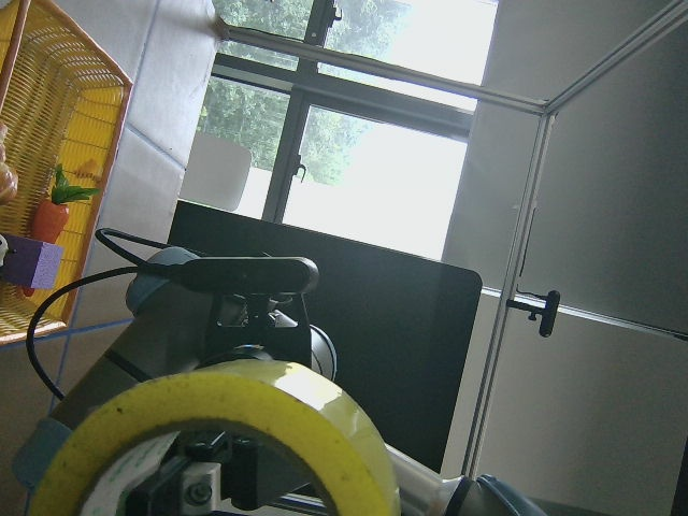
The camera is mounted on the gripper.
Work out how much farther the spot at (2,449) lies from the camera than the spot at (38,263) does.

4.3 inches.

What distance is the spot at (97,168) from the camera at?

30.2 inches.

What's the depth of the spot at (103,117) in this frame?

30.2 inches.

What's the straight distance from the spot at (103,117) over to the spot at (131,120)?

8.2 inches.

